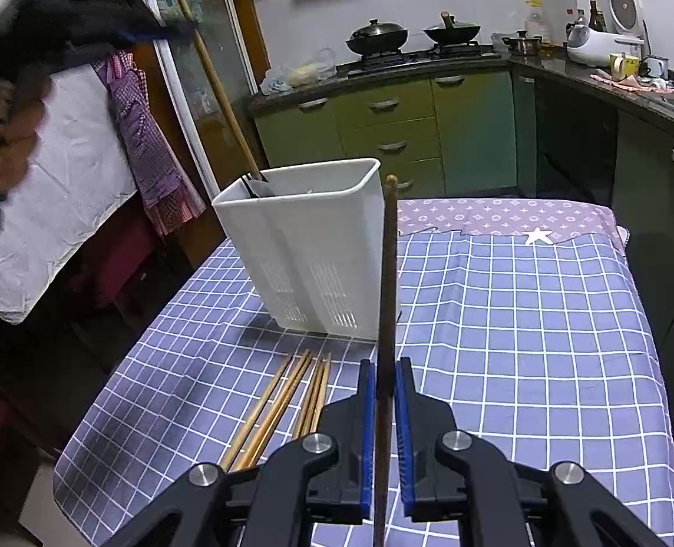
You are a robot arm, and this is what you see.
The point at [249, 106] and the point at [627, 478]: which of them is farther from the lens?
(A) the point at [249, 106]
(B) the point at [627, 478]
A
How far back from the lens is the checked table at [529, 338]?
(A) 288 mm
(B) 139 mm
A
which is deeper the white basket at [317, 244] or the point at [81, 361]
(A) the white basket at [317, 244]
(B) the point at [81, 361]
B
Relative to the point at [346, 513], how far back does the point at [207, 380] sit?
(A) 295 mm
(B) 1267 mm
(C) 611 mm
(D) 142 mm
A
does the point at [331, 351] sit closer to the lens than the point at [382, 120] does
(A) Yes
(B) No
A
